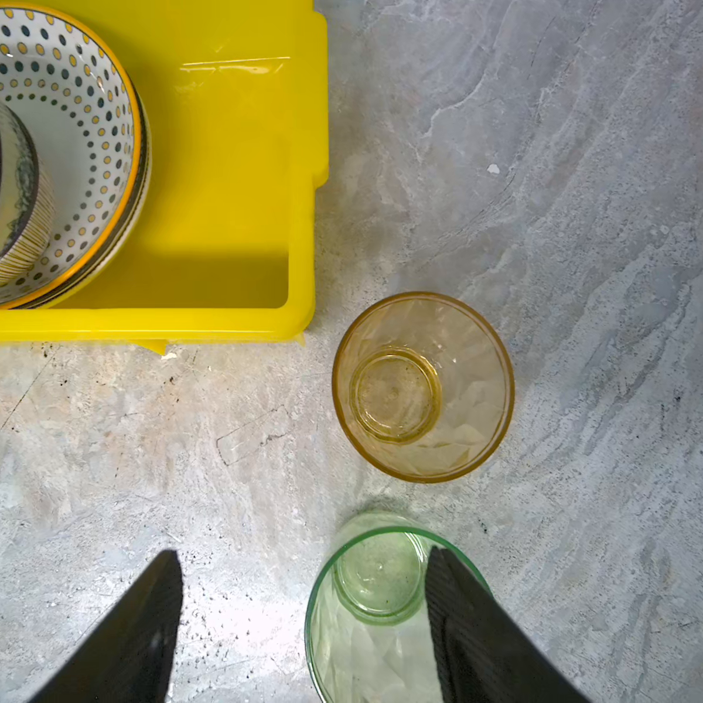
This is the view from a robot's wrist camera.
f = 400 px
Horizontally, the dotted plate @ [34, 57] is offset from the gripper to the left.
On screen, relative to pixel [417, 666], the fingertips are higher.
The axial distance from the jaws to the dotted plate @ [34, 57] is 28.3 centimeters.
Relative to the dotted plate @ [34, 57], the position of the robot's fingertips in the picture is lower.
